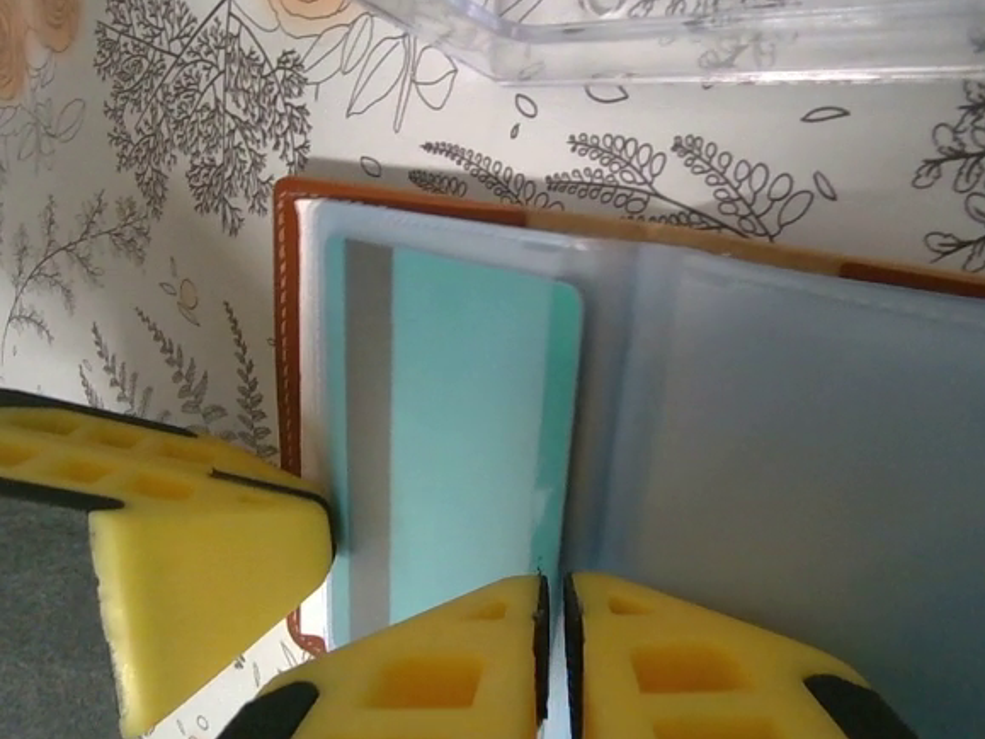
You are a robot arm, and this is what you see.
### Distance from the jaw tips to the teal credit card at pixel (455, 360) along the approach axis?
0.8 in

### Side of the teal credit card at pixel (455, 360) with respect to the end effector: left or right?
Left

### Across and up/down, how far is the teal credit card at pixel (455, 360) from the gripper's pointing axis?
0.6 in left; 1.1 in up

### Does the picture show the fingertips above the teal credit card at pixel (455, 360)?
No

